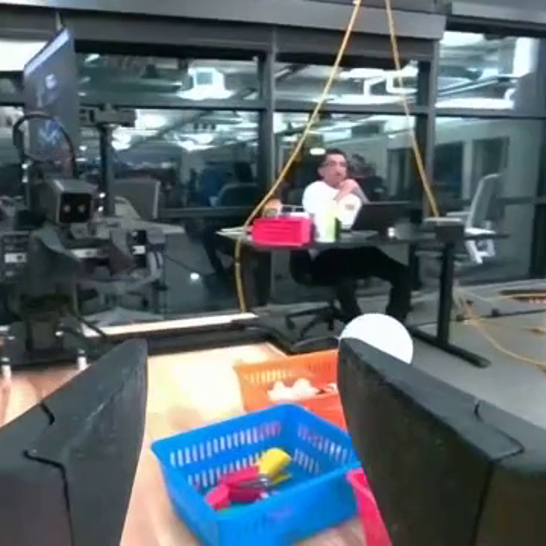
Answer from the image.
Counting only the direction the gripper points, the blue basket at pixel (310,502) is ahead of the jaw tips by 18.2 centimeters.
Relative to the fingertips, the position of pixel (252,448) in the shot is lower.
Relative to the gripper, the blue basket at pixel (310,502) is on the right.
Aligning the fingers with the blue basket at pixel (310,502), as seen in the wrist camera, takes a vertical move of 22.9 centimeters down.
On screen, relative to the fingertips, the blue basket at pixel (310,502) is lower.
